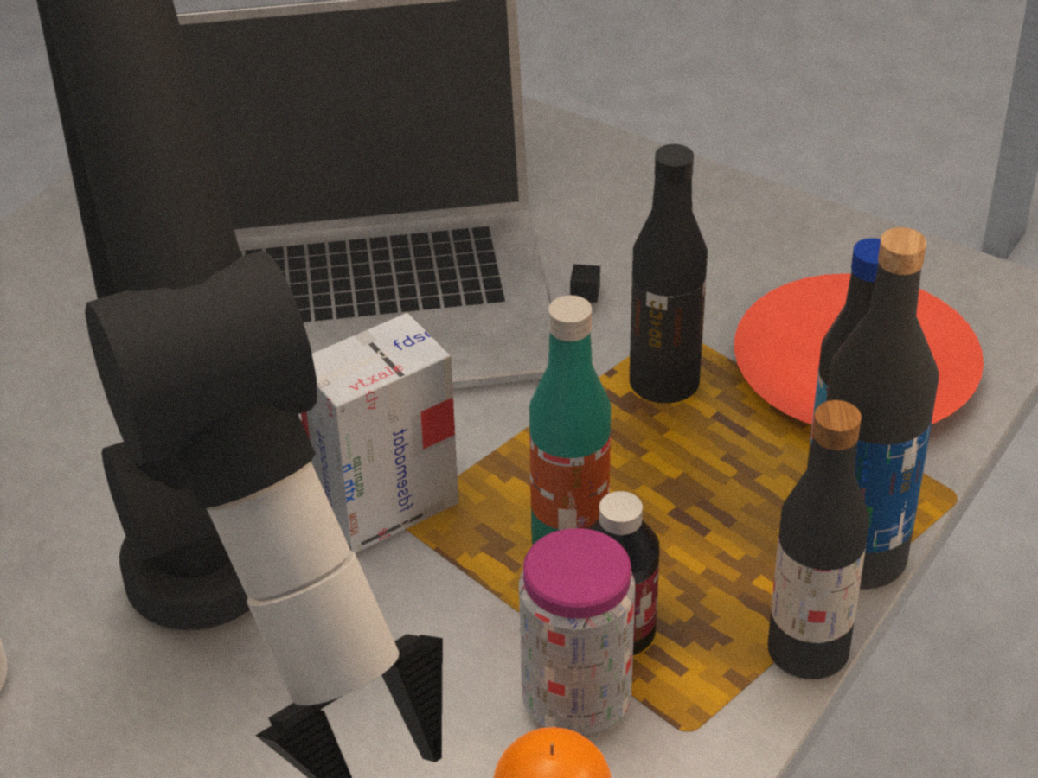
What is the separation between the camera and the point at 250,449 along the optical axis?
0.96 metres

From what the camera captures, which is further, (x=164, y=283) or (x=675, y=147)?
(x=675, y=147)

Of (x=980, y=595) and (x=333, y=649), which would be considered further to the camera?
(x=980, y=595)

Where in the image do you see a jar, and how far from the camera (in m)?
(576,630), 1.275 m

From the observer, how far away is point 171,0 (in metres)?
1.03

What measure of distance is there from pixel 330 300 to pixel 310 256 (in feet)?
0.23

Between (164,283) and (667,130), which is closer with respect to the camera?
(164,283)

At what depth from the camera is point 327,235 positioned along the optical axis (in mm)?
1778

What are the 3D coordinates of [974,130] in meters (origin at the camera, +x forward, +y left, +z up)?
(3.200, -0.756, 0.430)

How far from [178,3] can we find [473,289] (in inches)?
79.71

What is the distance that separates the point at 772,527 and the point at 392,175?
51.4 centimetres

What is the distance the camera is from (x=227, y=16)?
169.7cm

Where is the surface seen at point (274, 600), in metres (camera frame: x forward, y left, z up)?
(0.987, 0.125, -0.108)

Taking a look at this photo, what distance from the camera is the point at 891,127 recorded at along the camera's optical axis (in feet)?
10.53

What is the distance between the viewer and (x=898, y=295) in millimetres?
1295

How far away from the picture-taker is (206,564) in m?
1.42

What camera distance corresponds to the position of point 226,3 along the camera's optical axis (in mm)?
3544

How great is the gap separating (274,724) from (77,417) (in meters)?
0.68
